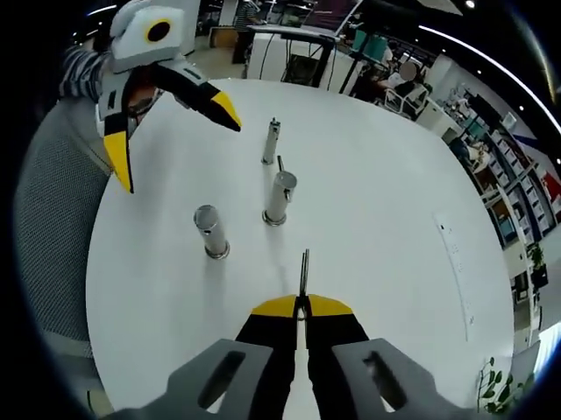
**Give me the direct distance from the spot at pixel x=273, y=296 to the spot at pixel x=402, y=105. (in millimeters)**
Approximately 2627 millimeters

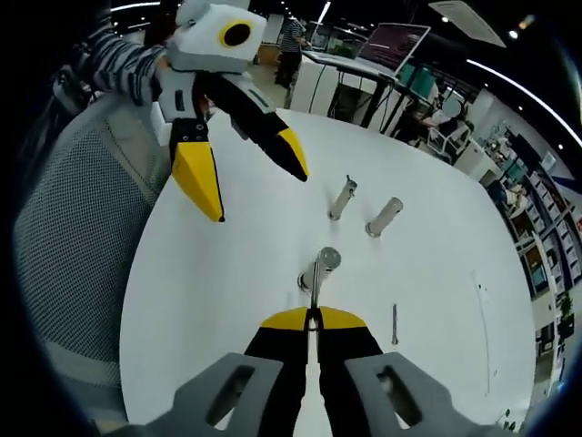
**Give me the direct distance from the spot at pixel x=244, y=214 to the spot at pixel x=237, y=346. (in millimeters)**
Approximately 153 millimeters

